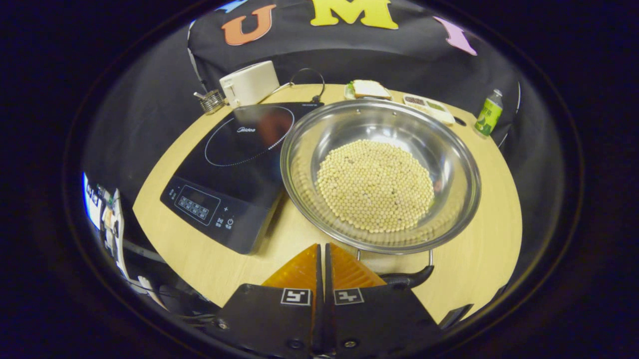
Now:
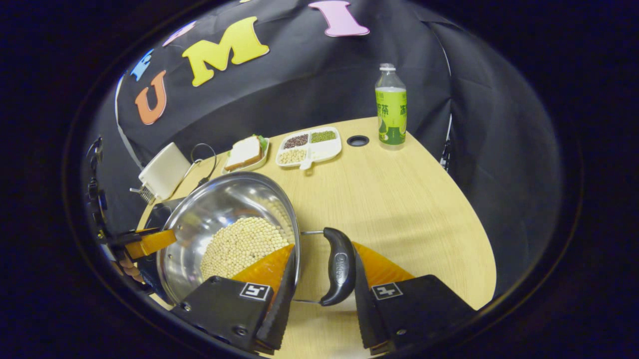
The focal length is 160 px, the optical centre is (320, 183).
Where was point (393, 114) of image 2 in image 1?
[492, 118]
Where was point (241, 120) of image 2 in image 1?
[352, 66]
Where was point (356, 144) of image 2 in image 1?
[458, 123]
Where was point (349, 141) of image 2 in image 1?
[454, 118]
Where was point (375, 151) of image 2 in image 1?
[471, 133]
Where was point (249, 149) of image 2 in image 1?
[376, 89]
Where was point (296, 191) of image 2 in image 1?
hidden
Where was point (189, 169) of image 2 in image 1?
[279, 88]
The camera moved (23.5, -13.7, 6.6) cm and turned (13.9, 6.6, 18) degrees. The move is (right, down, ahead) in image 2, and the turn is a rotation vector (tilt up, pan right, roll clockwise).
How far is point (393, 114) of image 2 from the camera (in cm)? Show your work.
In image 1: (492, 118)
Lens distortion: too large to triangulate
Estimated depth ≈ 24.7 cm
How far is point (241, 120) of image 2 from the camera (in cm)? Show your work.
In image 1: (352, 66)
Lens distortion: too large to triangulate
Estimated depth ≈ 55.1 cm
